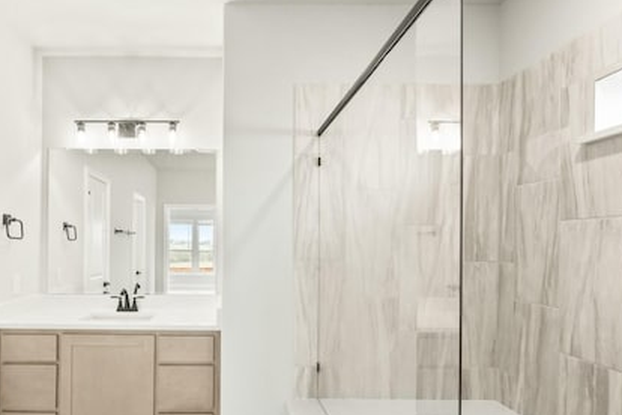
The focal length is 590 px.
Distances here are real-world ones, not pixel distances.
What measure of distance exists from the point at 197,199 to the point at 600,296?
10.7 ft

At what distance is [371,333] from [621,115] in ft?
4.23

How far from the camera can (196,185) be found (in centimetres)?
397

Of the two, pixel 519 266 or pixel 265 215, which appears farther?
pixel 265 215

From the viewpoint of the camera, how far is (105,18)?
348 cm

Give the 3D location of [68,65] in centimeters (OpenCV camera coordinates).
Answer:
(-167, -97, 395)

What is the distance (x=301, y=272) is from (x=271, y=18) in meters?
1.45

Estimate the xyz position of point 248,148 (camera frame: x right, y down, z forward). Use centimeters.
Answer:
(-36, -33, 334)

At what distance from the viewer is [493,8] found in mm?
1197

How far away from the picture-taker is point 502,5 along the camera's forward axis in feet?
3.75

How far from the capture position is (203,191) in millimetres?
3969

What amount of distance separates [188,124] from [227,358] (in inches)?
65.3

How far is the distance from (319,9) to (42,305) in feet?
8.56

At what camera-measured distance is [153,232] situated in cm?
393

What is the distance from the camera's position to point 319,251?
3213 mm

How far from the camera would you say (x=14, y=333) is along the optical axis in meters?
3.27

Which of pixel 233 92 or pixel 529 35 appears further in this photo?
pixel 233 92

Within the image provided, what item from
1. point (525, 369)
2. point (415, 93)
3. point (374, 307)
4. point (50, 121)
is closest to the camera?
point (525, 369)

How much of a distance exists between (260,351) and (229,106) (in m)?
1.40

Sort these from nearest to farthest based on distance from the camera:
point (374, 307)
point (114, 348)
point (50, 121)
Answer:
point (374, 307) < point (114, 348) < point (50, 121)

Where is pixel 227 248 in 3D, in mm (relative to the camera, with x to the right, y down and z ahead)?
(-474, 234, 3283)

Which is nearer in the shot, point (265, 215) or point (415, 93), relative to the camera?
point (415, 93)

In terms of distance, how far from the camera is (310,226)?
130 inches
